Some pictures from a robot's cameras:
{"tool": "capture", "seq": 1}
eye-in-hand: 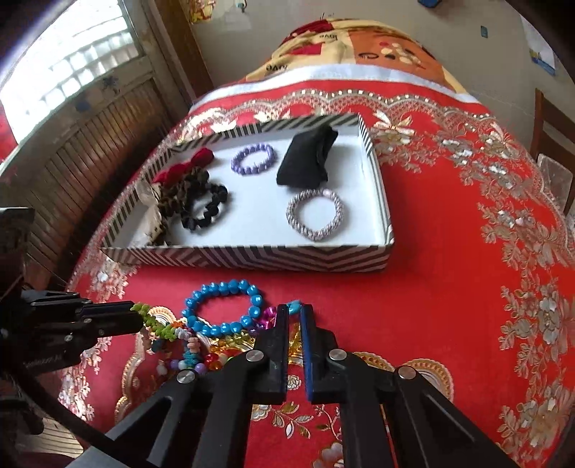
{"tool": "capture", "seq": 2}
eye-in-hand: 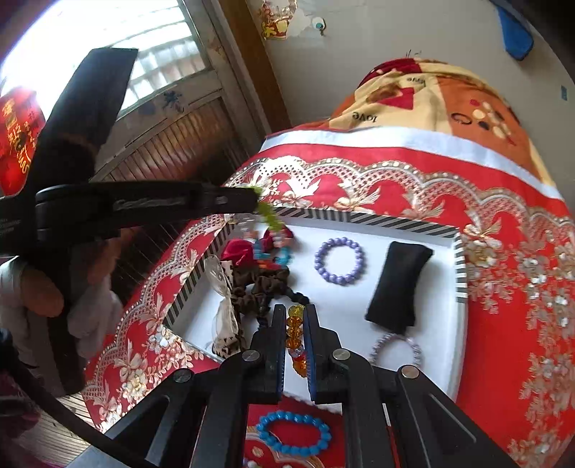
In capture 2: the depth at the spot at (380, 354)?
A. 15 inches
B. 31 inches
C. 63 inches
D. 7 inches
D.
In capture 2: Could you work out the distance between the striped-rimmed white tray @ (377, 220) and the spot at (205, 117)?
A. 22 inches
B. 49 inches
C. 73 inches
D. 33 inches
A.
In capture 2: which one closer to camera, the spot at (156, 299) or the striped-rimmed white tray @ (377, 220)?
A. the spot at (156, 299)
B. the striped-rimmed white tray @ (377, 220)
B.
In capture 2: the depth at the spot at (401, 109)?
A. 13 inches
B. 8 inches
A.
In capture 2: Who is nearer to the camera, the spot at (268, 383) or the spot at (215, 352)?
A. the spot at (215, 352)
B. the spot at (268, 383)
B.
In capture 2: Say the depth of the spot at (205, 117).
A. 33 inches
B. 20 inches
B.
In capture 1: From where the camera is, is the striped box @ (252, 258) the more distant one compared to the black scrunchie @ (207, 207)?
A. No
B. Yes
A.
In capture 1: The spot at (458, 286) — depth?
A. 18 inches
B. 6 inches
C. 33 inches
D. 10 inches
B.
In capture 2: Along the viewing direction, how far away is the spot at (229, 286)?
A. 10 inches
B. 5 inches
A.
